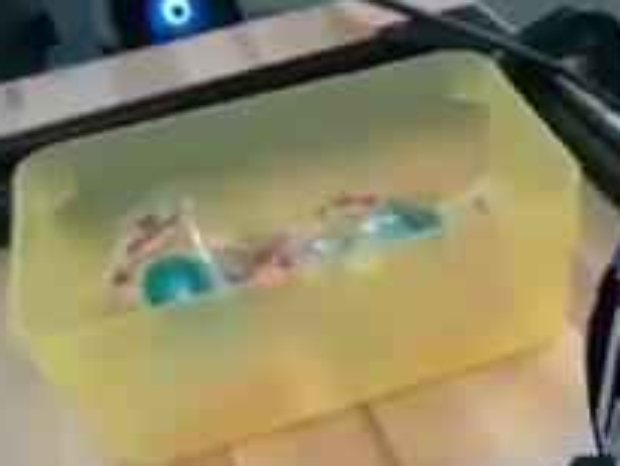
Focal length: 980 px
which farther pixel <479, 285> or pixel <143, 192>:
pixel <143, 192>
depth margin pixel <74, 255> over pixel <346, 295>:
3 inches
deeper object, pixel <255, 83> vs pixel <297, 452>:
pixel <255, 83>
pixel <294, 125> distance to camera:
17 inches
